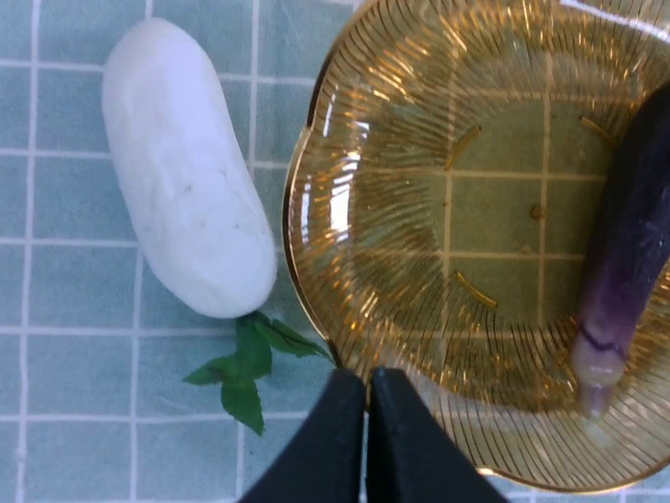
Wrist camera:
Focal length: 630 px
When you look at this photo, can you tell me which of the two, the surface at (176, 230) or the amber plate seen at (395, 209), is positioned farther away from the camera that took it?
The amber plate seen at (395, 209) lies farther out.
Distance of the surface at (200, 323) from the lens?
Looks like 29.2 centimeters.
From where the camera stands, is the surface at (449, 461) or the surface at (364, 258) closer?
The surface at (449, 461) sits closer.
Compute the depth of the surface at (663, 172) in camera coordinates.
The camera is 27.0 centimeters from the surface at (663, 172).
Estimate the real-world distance between the amber plate seen at (395, 209) and the surface at (449, 461).
It's about 22.4 centimeters.
Determine whether the surface at (149, 311) is positioned at a distance of less than 50 centimeters from the camera.
Yes.
distance camera the surface at (123, 117)
Roughly 24.4 centimeters.
